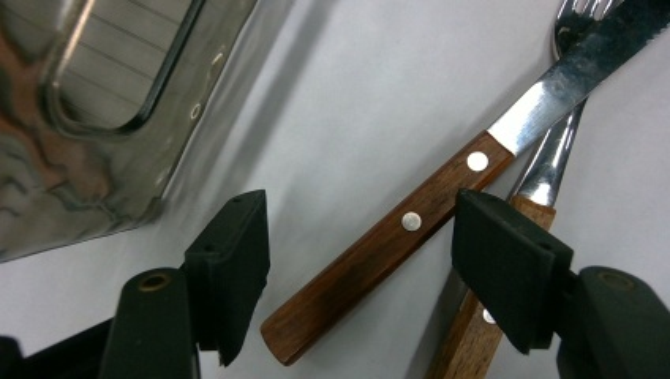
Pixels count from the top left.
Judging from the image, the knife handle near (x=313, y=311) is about 0.10 m long.
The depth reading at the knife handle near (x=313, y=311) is 0.11 m.
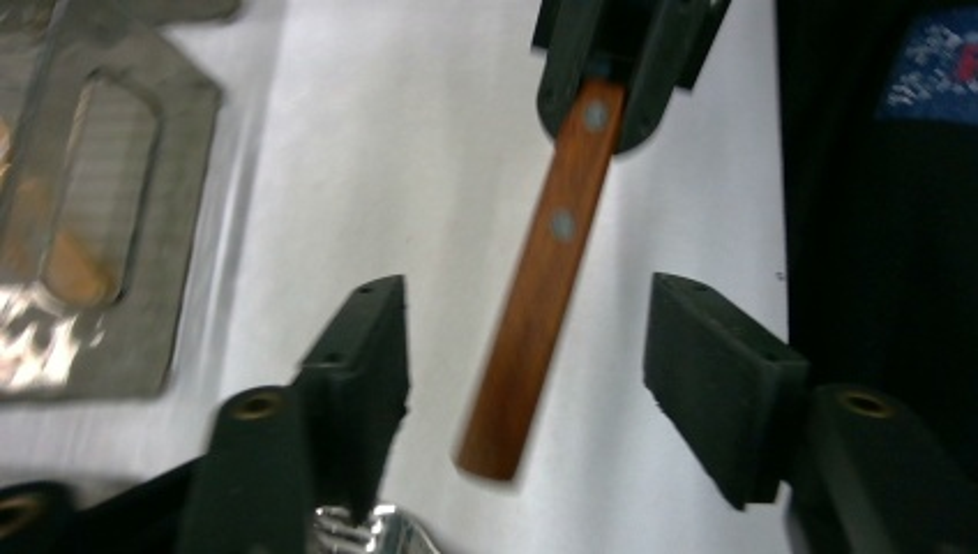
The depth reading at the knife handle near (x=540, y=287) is 0.11 m.
